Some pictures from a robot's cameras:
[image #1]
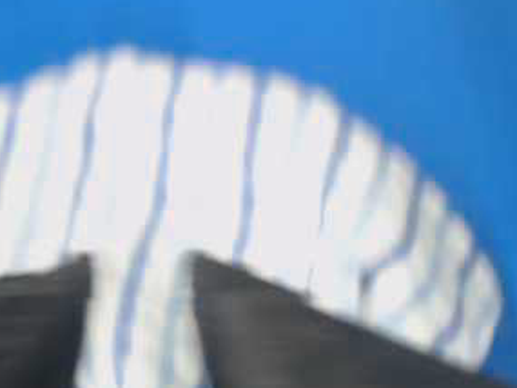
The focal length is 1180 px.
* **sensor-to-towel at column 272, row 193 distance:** 37.7 cm
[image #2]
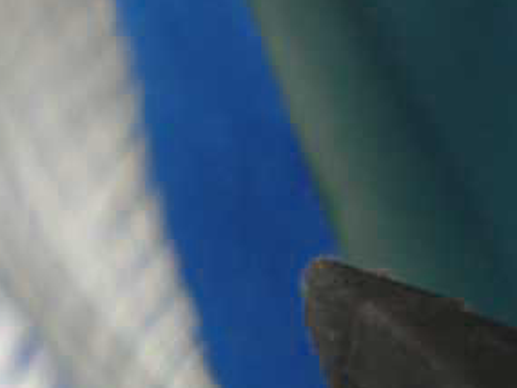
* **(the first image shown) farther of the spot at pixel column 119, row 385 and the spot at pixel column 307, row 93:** the spot at pixel column 307, row 93
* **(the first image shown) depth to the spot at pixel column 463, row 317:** 35.5 cm
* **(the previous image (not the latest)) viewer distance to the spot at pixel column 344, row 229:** 36.6 cm
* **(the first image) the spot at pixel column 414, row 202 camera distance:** 37.1 cm
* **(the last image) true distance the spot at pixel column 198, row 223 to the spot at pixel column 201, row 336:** 6.4 cm
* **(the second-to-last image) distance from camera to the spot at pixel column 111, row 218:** 36.8 cm
